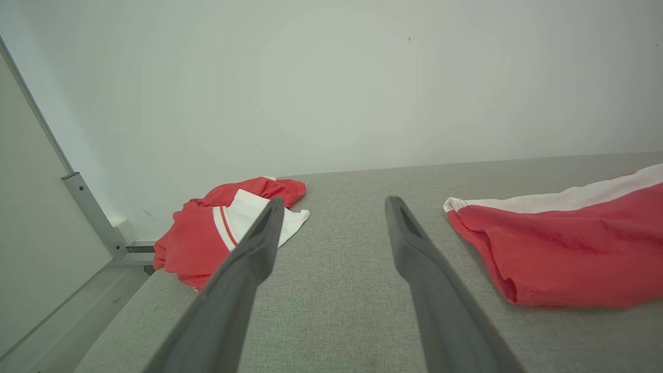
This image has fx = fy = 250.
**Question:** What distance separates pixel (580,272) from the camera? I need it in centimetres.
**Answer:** Approximately 21.8 cm.

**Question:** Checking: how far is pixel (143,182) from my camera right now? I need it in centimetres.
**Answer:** 80.3 cm or so.

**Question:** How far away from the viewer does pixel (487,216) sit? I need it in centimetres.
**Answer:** Pixel (487,216) sits about 29.5 cm away.

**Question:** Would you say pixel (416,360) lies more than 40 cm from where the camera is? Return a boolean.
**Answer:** False

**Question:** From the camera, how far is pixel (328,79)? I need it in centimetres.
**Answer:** Somewhere near 62.7 cm.

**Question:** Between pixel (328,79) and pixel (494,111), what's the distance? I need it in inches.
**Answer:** It comes to 16.7 in.

